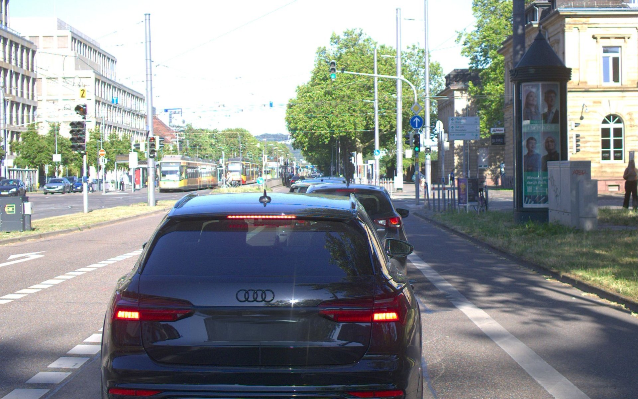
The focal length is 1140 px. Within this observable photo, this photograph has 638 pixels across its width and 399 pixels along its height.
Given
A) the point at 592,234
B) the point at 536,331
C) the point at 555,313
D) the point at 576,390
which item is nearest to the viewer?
the point at 576,390

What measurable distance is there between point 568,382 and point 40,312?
647 cm

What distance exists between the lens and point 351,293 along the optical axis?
596cm

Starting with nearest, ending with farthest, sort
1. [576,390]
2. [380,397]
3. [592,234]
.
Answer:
[380,397], [576,390], [592,234]

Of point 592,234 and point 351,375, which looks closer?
point 351,375

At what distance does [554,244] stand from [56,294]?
37.4 feet

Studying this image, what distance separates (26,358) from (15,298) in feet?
15.3

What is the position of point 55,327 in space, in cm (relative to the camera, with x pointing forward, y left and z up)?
(1144, 262, -132)

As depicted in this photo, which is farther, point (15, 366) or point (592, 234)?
point (592, 234)

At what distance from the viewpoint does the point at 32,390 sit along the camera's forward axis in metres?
8.28

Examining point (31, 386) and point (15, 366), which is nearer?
point (31, 386)

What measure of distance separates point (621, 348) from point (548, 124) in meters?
21.1

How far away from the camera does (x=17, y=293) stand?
14693 mm

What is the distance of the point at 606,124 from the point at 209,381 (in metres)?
61.1

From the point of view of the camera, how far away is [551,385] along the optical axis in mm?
8484

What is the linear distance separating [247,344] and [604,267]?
42.1ft

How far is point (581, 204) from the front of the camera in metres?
26.7

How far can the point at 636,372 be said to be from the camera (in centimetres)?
911

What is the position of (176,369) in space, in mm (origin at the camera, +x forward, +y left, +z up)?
(5951, 734, -904)

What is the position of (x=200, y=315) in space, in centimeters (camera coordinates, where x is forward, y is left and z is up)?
(597, 61, -62)

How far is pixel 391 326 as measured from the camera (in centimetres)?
604

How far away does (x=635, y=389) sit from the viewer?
8.32 metres

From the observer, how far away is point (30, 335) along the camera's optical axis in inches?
432
